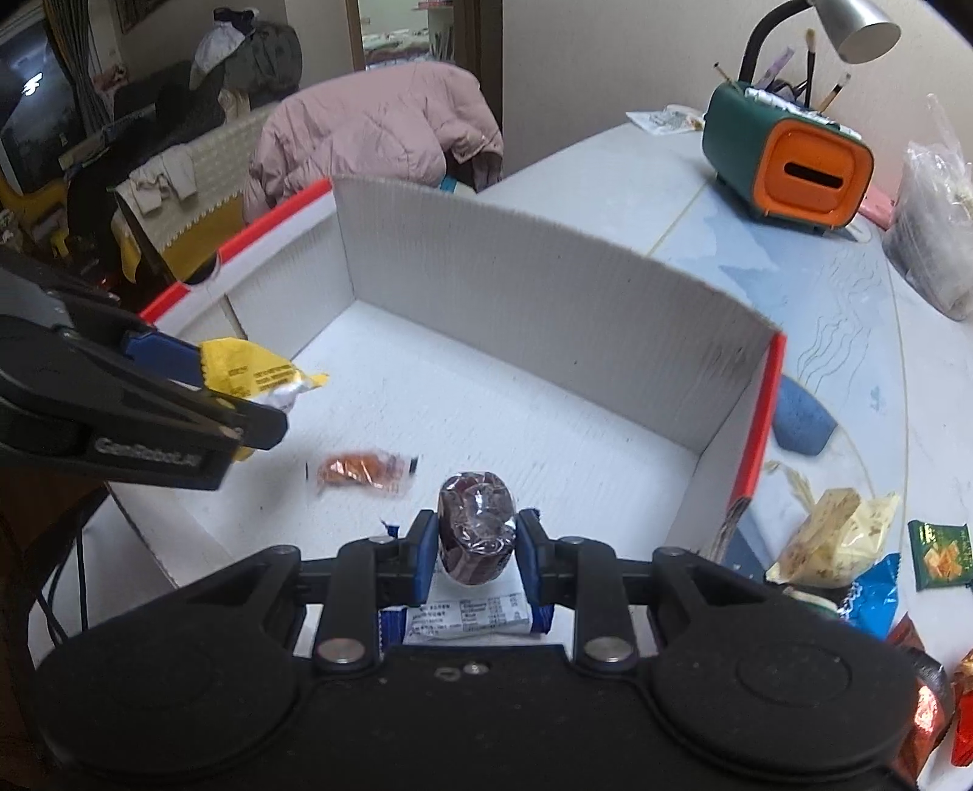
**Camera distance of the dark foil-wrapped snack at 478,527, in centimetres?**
Depth: 13.7 centimetres.

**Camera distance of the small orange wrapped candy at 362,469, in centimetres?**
Depth: 24.2 centimetres.

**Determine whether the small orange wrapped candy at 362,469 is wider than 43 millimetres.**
no

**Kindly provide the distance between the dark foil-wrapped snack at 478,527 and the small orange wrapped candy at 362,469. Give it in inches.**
Somewhere around 4.8 inches.

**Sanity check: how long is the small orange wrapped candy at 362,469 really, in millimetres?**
Somewhere around 56 millimetres.

